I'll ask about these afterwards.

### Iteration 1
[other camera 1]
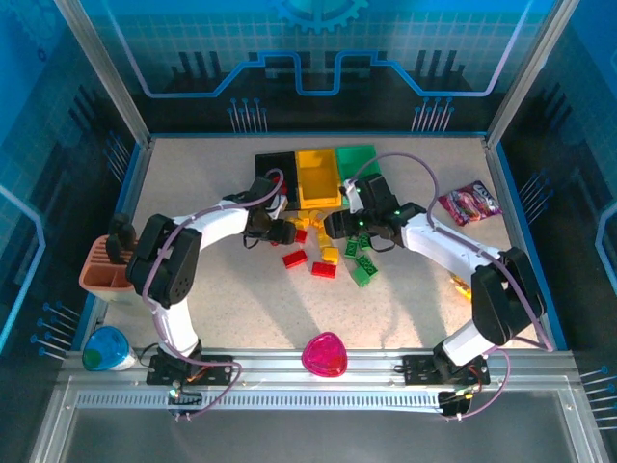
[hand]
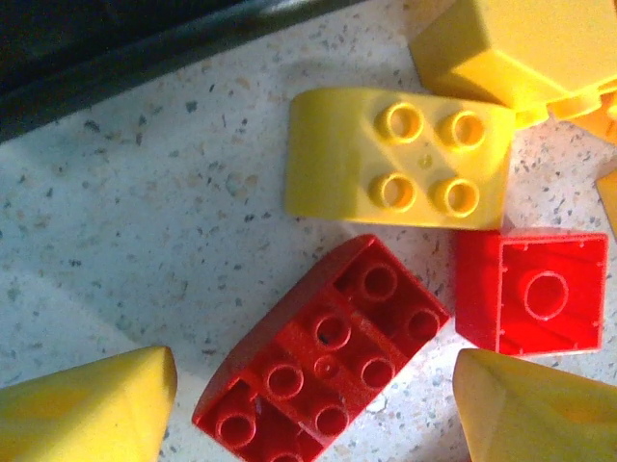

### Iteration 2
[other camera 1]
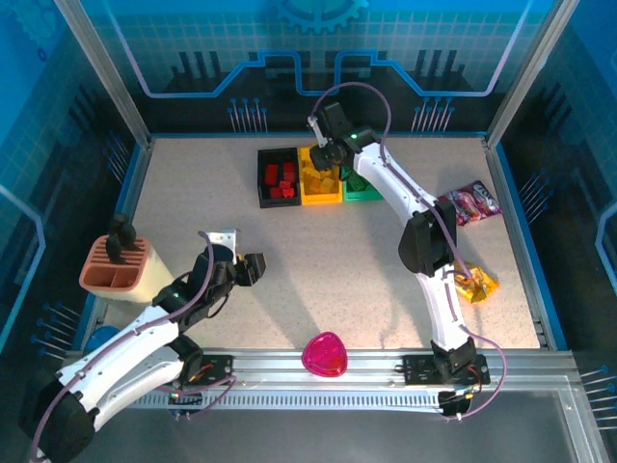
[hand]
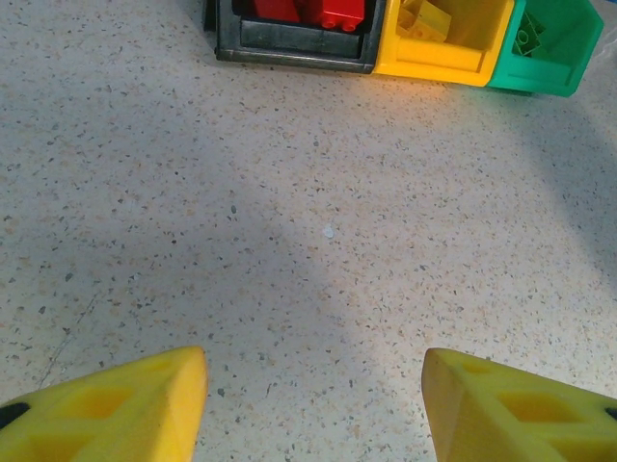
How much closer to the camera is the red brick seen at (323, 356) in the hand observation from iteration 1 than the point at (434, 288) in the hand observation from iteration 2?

17 centimetres.

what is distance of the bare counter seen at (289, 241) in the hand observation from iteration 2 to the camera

24 centimetres.

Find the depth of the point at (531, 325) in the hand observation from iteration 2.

28 centimetres.

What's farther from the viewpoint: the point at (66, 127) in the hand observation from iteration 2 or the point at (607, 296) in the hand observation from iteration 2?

The point at (607, 296) in the hand observation from iteration 2.

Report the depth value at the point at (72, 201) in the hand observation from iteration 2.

20 centimetres.

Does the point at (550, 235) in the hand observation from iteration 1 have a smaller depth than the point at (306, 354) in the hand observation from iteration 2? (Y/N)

Y.

